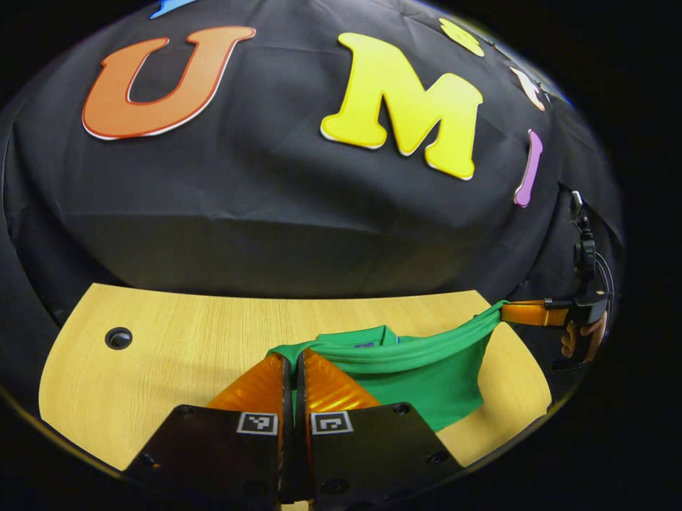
Input: Estimate how far from the lens the wooden table at [170, 348] is.
[1] 24.2 centimetres
[2] 50.9 centimetres
Output: 1
Input: Please identify which of the point at [361, 143] and the point at [312, 362] is nearest the camera.
[1] the point at [361, 143]
[2] the point at [312, 362]
Output: 2
Input: As seen in the photo, which lies farther from the camera: the point at [162, 389] or the point at [430, 147]?
[1] the point at [430, 147]
[2] the point at [162, 389]
Output: 1
Input: Is the point at [165, 402] further back in the scene than the point at [364, 139]?
[1] Yes
[2] No
Output: 2
Input: What's the distance from my viewpoint to the point at [158, 162]?
[1] 22.9 centimetres
[2] 10.4 centimetres
Output: 1
Input: Not the pixel distance, the real one: how far is the wooden table at [170, 348] from the point at [361, 143]?
[1] 14.2 centimetres
[2] 85.2 centimetres
[3] 46.9 centimetres
[4] 25.8 centimetres
Output: 3
